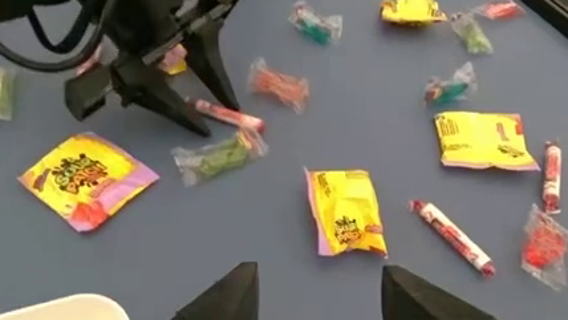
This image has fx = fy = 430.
How far must I translate sideways so my jaws align with the pink-red candy stick at pixel column 424, row 209?
a) 3.9 in to the left
b) 3.9 in to the right
Answer: b
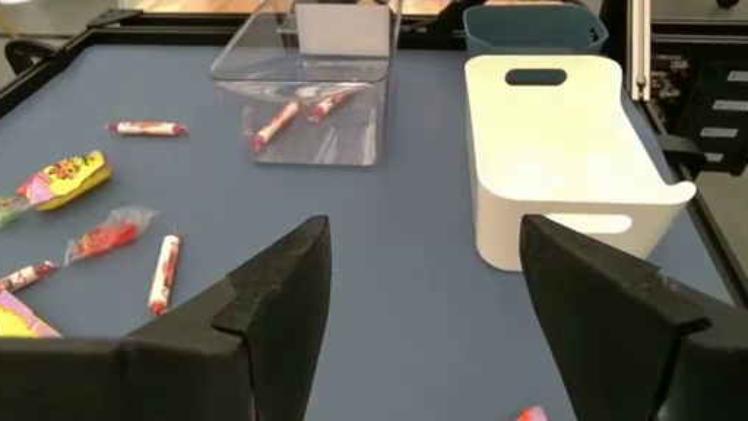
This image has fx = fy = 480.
How far must I translate sideways so my jaws align with the yellow packet at pixel column 70, row 177?
a) 11.6 in to the left
b) 11.6 in to the right
Answer: a
